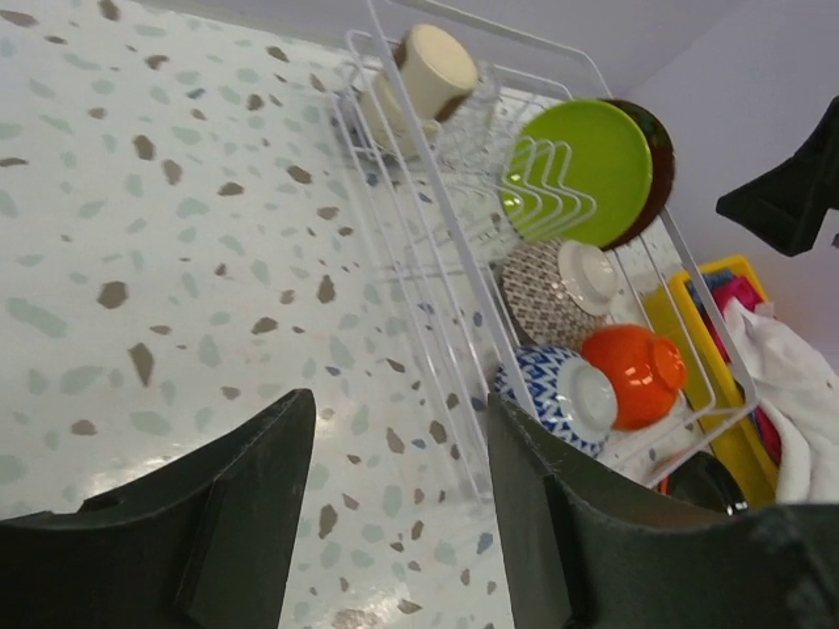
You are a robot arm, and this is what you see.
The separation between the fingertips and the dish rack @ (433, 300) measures twenty-nine centimetres.
